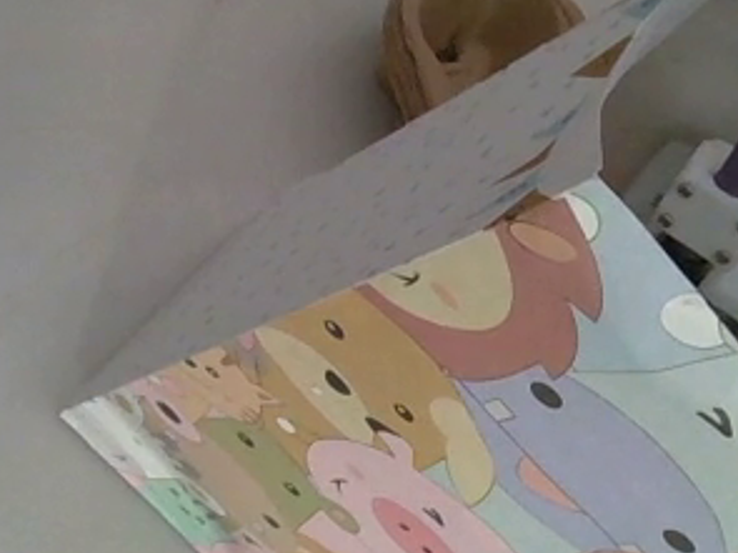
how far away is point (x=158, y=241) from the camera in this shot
383 mm
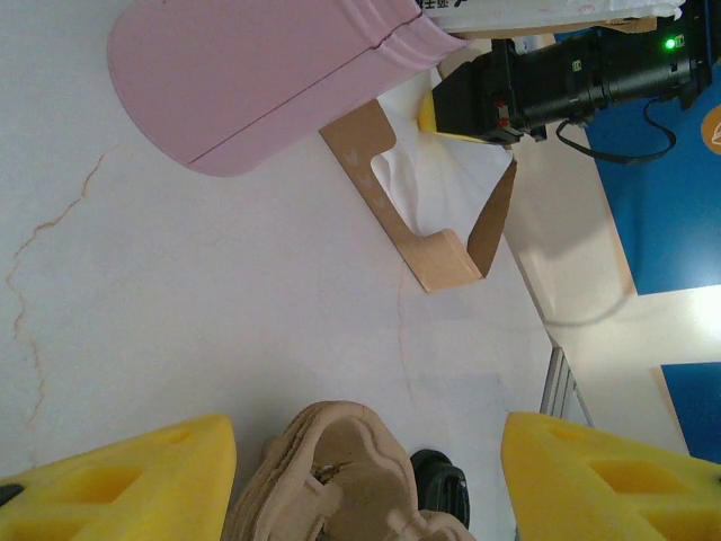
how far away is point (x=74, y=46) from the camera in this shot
210 mm
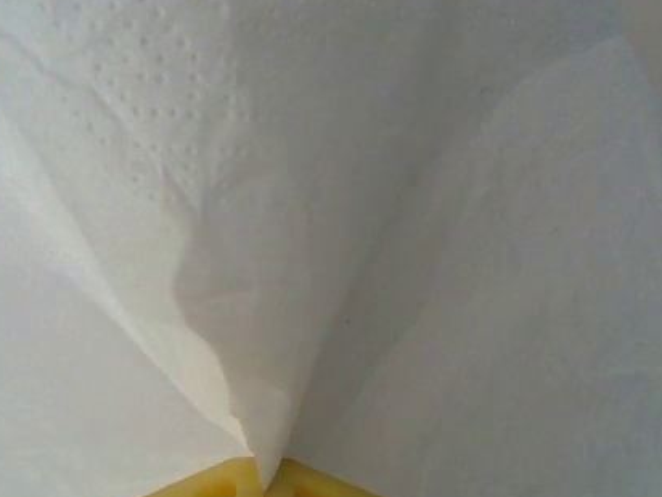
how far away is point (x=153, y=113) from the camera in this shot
97 mm
